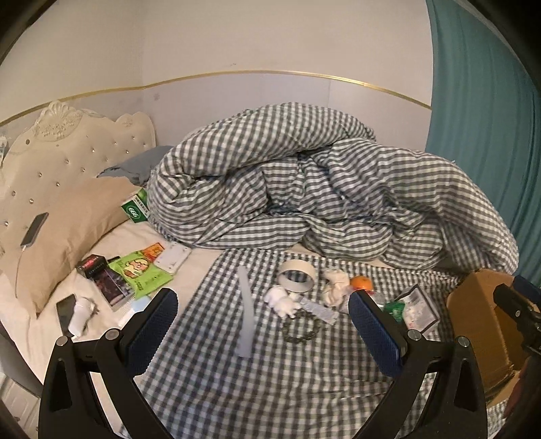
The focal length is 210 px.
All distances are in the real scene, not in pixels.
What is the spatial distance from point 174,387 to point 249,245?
0.387 m

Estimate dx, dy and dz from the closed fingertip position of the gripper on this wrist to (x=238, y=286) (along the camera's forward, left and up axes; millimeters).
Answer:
(334, 54, -91)

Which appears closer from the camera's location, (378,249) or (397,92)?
(378,249)

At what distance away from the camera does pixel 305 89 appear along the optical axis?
1.035m

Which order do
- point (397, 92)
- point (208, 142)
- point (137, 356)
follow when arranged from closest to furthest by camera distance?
1. point (137, 356)
2. point (208, 142)
3. point (397, 92)

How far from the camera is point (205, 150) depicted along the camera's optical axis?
0.395m

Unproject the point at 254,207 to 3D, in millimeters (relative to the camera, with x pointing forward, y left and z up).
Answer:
(547, 21, 63)

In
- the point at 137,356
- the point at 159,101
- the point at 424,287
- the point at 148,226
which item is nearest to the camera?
the point at 137,356

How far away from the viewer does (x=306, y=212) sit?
21.75 inches

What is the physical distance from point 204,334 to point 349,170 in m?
0.492

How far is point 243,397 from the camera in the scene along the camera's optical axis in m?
0.252

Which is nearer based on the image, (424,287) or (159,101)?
(424,287)

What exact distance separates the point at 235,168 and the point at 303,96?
0.963 metres

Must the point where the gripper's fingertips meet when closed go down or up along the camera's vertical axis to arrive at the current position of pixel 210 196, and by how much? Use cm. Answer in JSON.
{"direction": "up", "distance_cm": 11.4}

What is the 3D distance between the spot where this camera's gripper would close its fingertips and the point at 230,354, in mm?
271

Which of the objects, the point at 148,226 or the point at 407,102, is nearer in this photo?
the point at 148,226

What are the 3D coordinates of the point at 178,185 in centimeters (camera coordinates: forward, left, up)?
(40.1, 17.5, 9.5)

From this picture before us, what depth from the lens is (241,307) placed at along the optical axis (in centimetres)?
41.4

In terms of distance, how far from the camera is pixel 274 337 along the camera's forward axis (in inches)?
14.06

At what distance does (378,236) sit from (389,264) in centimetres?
10.3

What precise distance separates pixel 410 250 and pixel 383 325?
0.547 m

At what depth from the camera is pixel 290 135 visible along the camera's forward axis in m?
0.432

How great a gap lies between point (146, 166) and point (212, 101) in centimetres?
62.5

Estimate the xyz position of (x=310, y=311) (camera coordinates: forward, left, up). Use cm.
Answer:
(40.4, -9.9, -16.7)

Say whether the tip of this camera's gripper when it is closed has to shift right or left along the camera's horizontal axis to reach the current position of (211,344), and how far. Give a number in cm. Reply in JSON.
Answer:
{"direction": "left", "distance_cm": 9.3}

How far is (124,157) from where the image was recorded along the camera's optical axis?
42.29 inches

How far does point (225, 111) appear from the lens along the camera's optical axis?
3.969ft
